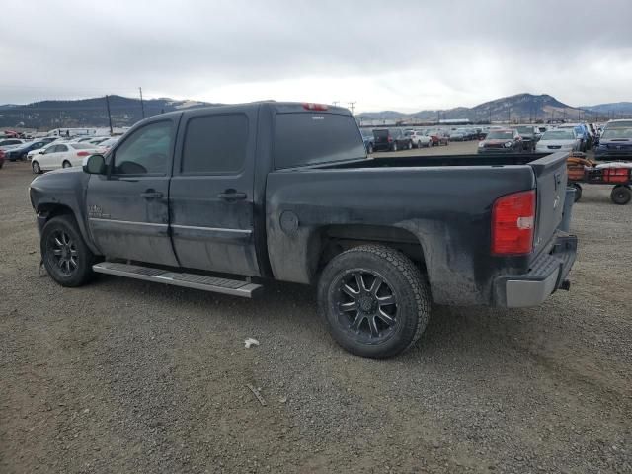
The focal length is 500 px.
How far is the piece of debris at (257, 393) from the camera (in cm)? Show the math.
Edges: (248, 383), (265, 405)
Physical size ≈ 19.3 cm
Size in the image = √((265 − 248)² + (405 − 383)²) = 28 px
Distance = focal length × physical size / size in the image = 500 × 19.3 / 28 = 344.6 cm
